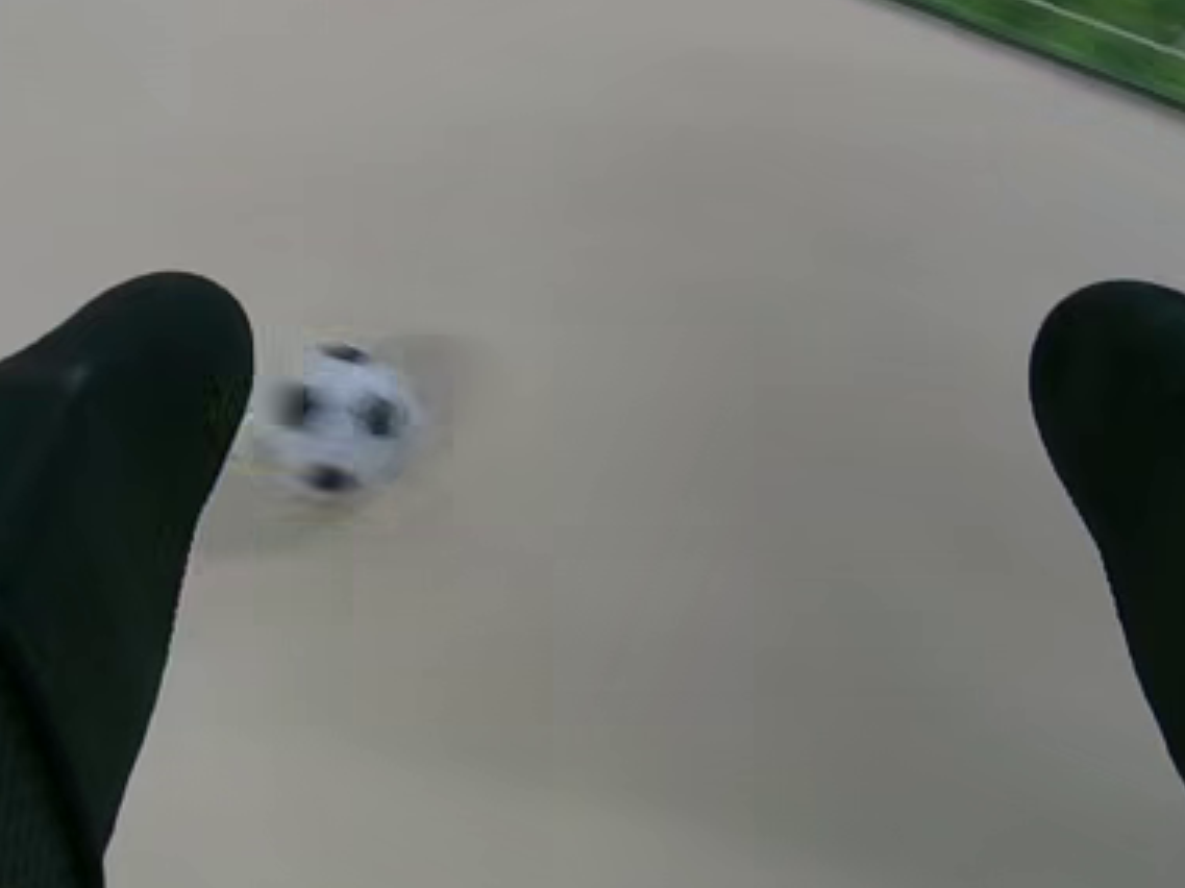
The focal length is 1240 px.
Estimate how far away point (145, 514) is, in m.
0.082
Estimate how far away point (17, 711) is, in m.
0.065
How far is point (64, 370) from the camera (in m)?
0.078
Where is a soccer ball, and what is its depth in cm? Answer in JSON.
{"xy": [342, 423], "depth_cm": 17.6}
